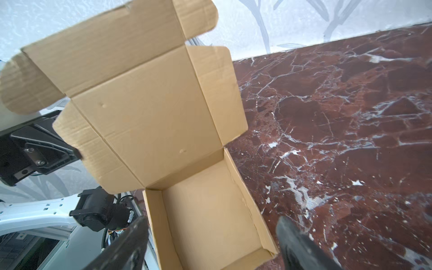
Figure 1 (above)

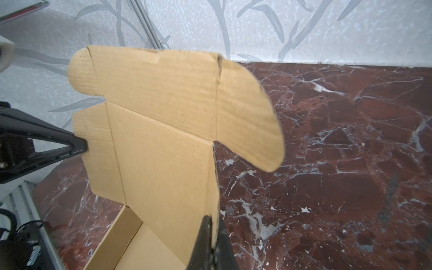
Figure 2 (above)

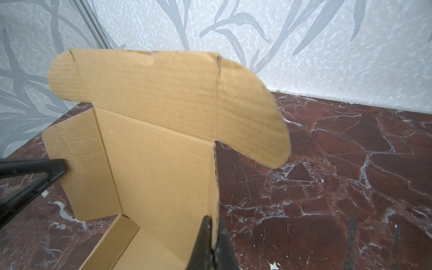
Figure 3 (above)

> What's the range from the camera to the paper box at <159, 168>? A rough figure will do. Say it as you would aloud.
Five inches.
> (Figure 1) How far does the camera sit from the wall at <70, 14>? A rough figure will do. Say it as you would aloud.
Twenty-one inches.
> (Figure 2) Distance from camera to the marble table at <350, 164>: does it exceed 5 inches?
Yes.
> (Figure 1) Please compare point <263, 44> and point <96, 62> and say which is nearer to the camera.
Point <96, 62>.
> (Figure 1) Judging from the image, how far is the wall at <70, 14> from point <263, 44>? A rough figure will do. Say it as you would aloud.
Twenty-nine inches.
